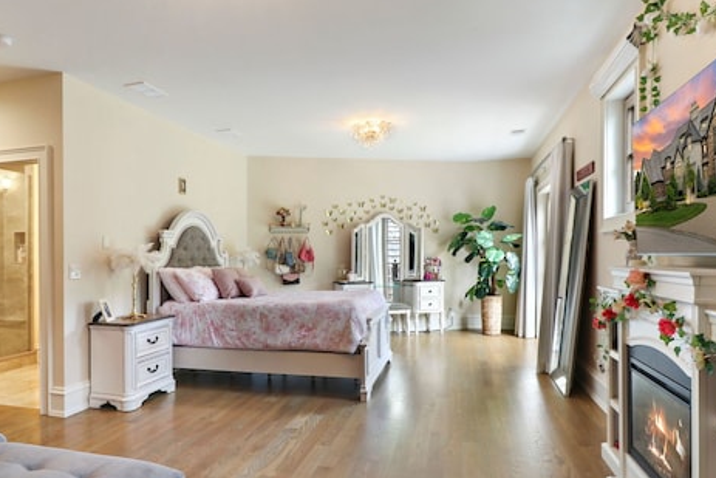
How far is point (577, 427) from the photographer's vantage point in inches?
133

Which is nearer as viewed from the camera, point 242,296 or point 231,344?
point 231,344

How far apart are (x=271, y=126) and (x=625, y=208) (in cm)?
362

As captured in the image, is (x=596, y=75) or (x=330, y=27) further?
(x=596, y=75)

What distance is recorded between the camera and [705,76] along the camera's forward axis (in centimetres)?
202

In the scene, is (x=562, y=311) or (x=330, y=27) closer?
(x=330, y=27)

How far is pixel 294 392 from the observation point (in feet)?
13.9

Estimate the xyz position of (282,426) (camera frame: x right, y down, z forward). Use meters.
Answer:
(-0.54, 1.33, 3.32)

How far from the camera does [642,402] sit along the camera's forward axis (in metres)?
2.27

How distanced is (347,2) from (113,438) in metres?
3.10

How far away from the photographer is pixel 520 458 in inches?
112

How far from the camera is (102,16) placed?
9.33 ft

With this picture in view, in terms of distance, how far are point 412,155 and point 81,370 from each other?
5.27m

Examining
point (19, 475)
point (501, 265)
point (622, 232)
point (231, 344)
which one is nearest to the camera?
point (19, 475)

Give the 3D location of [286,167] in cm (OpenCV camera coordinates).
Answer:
(-112, -109, 750)

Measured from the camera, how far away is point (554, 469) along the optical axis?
2.70 m

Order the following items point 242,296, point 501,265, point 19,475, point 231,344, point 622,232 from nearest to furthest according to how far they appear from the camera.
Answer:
point 19,475 < point 622,232 < point 231,344 < point 242,296 < point 501,265

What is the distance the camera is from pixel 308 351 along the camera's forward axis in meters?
4.17

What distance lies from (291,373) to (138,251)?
170 cm

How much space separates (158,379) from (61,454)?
254cm

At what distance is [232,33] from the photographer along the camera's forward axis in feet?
10.3

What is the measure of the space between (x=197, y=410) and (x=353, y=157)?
482 centimetres

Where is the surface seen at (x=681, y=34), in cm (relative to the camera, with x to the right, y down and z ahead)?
(159, -101, 262)
